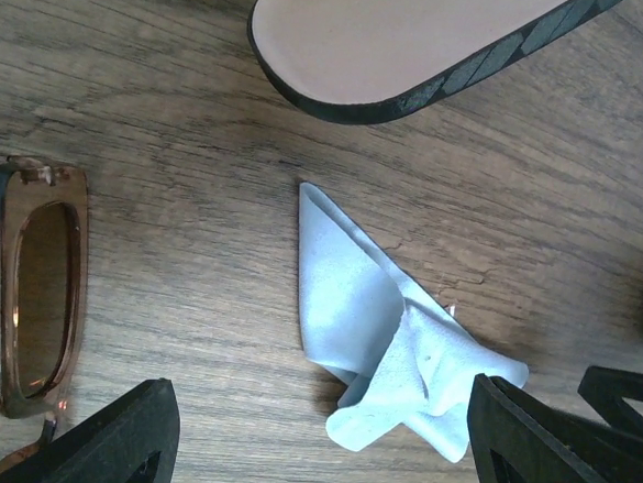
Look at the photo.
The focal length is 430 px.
Using depth, how far is the spot at (283, 89) from the spot at (518, 398)?
=> 8.7 cm.
Out of the spot at (283, 89) and the spot at (281, 185), which is closer in?
=> The spot at (283, 89).
Note to self: check how much farther the spot at (109, 355) is from the camera than the spot at (21, 69).
=> 2.3 cm.
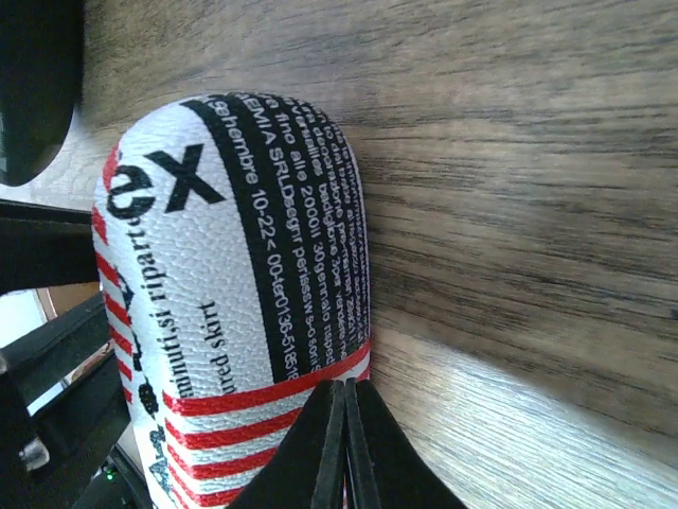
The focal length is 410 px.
Using depth, how far is the spot at (300, 320) from the spot at (575, 247)?
=> 5.4 cm.
Out of the spot at (238, 45) and the spot at (300, 320), which is closer in?
=> The spot at (300, 320).
Note to self: check how much farther the spot at (48, 214) is from the camera than the spot at (653, 198).
=> 3.6 cm.
